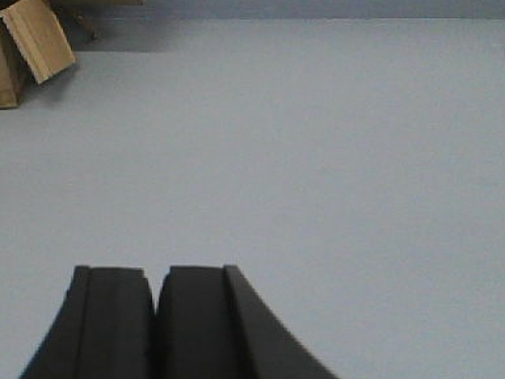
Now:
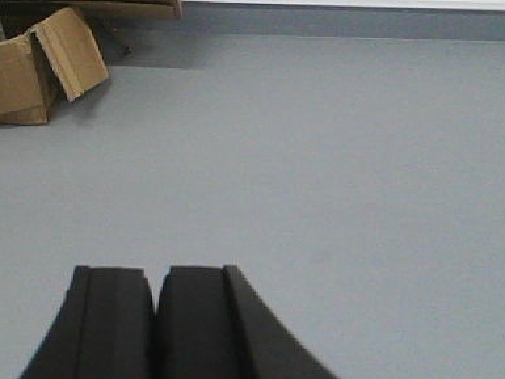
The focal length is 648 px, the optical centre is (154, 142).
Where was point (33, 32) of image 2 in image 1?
[0, 17]
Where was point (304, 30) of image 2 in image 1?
[262, 13]
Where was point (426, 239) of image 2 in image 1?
[374, 199]
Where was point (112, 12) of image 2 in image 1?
out of view
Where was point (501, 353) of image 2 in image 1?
[441, 296]
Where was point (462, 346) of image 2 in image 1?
[405, 292]
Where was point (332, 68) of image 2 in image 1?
[288, 48]
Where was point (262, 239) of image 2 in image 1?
[223, 205]
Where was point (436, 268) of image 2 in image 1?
[382, 224]
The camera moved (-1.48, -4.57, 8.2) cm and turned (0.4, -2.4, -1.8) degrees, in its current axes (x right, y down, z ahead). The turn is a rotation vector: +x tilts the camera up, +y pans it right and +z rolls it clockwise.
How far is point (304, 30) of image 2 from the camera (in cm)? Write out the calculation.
Match in image 1: (262, 13)
Lens distortion: small
Corrected for the turn = (262, 13) rotated by (-0.4, 2.4, 1.8) degrees = (294, 21)
Parallax in x = 294 - 304 = -10 px
Pixels from centre = 294 - 154 = 140 px
Depth = (focal length · move right - pixels from centre · move ahead) / parallax = (648 · (-1.48) - 140 · 8.2) / (-10) = (-959.04 - 1148) / (-10) = -2107.04 / (-10) = 210.7 cm
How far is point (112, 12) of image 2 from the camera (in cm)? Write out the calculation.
Match in image 1: out of view, so can't triangulate
Estimated depth ≈ 180.4 cm
